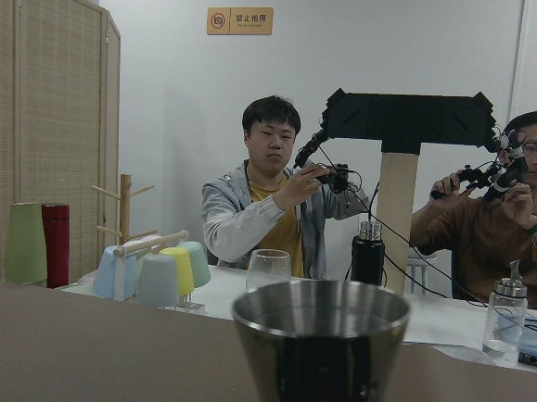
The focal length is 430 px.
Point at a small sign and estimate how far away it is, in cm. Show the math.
Position in the image: (223, 20)
Edges: (207, 21), (272, 21)
Span in pixels = 272 - 207 = 65 px
True span: about 39.2 cm
Distance = focal length * true span / span in pixels = 430 * 39.2 / 65 = 259.3 cm
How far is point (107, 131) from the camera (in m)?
1.917
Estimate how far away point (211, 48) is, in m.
2.551
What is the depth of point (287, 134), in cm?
133.9
